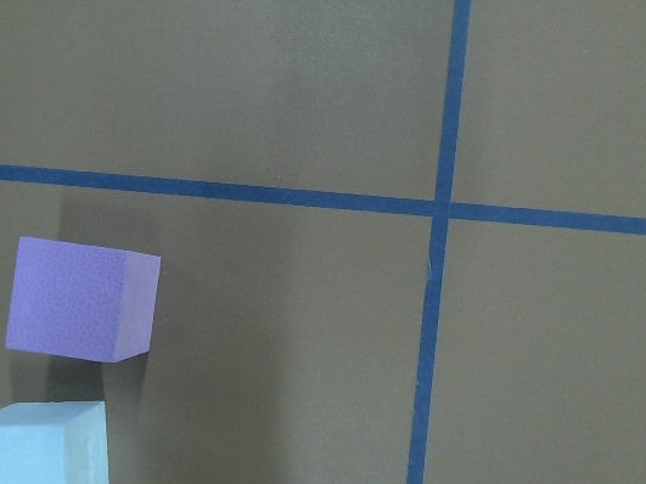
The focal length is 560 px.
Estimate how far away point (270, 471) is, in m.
0.355
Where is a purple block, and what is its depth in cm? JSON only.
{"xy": [84, 298], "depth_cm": 29.8}
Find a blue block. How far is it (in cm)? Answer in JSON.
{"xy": [35, 478], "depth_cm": 29.8}
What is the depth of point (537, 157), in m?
0.346
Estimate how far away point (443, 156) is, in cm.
34.8
